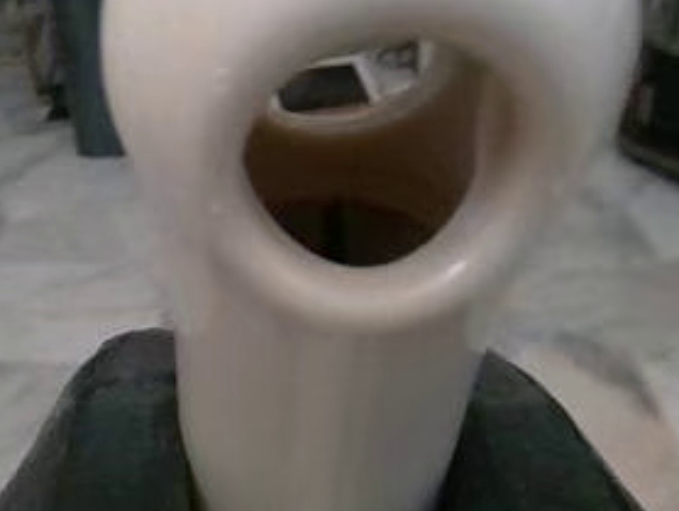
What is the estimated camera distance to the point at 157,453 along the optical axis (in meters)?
0.071

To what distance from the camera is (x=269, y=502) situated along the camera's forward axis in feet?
0.226

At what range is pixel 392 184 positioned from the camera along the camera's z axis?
0.223 ft

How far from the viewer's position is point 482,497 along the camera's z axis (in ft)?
0.250

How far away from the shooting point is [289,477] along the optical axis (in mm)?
67

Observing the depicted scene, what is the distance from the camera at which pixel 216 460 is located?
69 millimetres

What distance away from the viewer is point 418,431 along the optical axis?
68 mm

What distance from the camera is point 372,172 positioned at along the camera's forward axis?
0.223 feet
